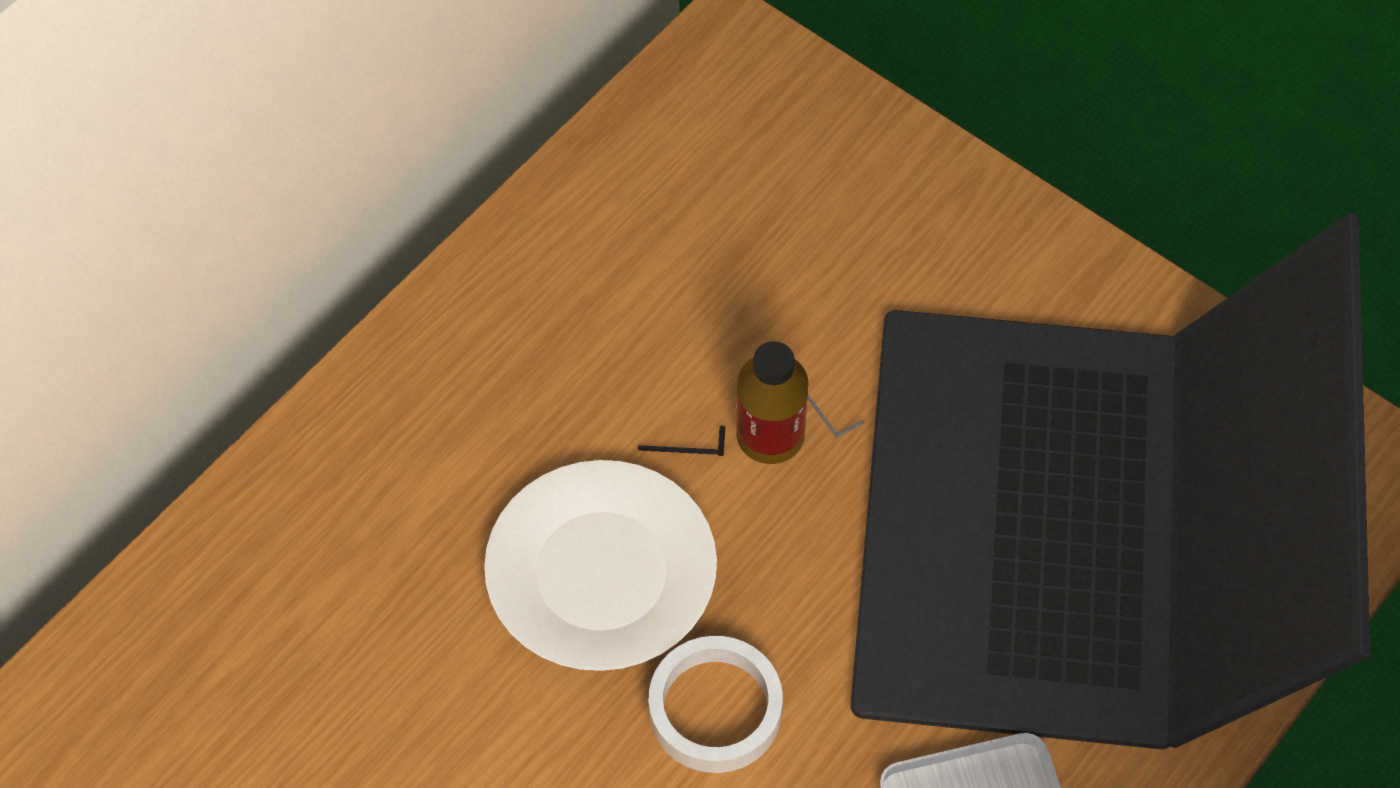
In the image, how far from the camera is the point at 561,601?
1.798 m

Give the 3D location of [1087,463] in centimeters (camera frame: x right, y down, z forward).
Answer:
(29.5, 5.3, 184.4)

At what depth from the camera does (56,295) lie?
166.5cm

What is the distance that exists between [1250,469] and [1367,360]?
1230 mm

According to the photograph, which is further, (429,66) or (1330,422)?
(429,66)

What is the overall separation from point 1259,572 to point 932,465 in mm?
271

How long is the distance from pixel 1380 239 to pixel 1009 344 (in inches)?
49.32

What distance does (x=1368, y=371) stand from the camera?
289.5 cm

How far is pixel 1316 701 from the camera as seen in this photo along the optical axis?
8.818 feet

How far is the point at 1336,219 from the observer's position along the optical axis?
9.848 ft

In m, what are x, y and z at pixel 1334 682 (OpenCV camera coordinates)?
(0.708, 0.322, 2.699)

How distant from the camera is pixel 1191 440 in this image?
182.9 centimetres

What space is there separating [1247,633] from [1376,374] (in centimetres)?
129.6

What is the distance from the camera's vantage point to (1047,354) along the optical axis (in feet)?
6.208

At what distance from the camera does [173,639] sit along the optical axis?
1789 millimetres

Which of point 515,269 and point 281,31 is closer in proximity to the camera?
point 281,31

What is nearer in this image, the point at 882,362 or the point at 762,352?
the point at 762,352
